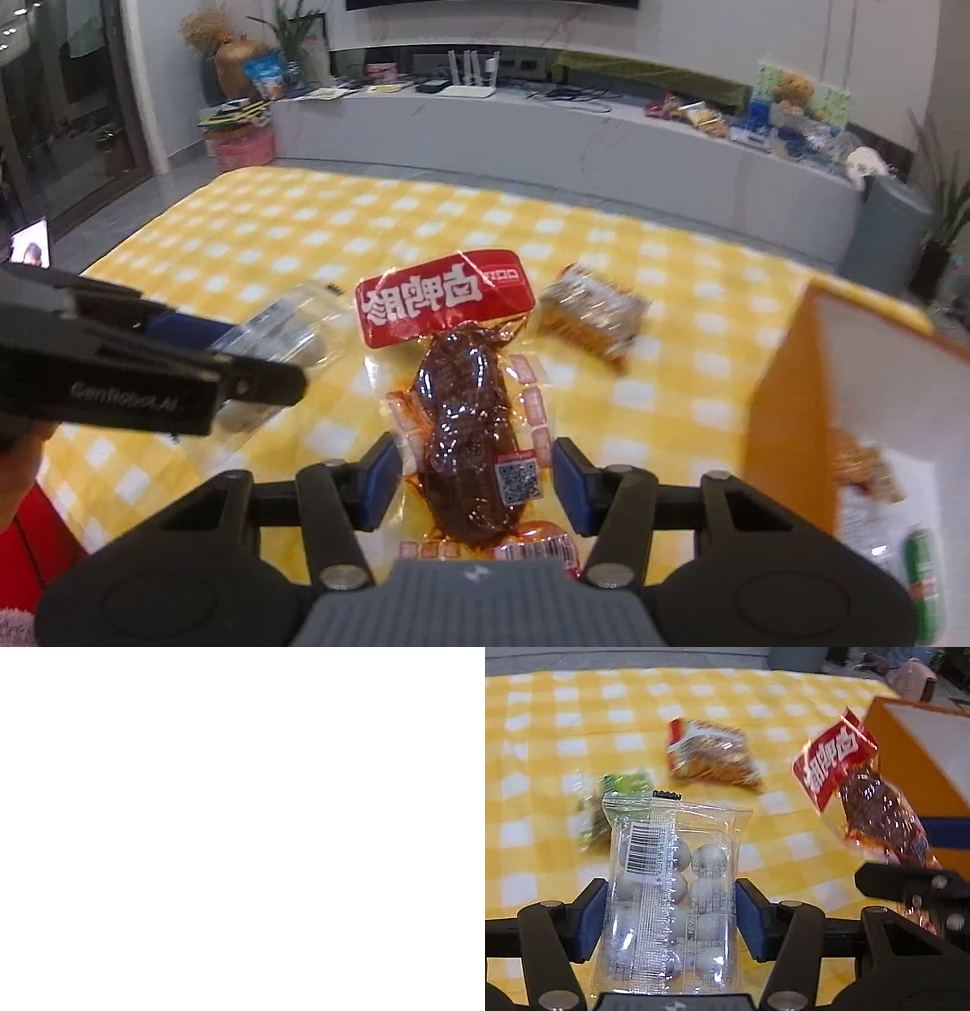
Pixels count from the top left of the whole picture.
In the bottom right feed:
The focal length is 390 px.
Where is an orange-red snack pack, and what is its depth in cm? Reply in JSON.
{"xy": [709, 756], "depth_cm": 36.3}
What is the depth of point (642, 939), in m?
0.131
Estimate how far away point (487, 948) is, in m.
0.085
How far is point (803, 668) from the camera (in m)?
1.554
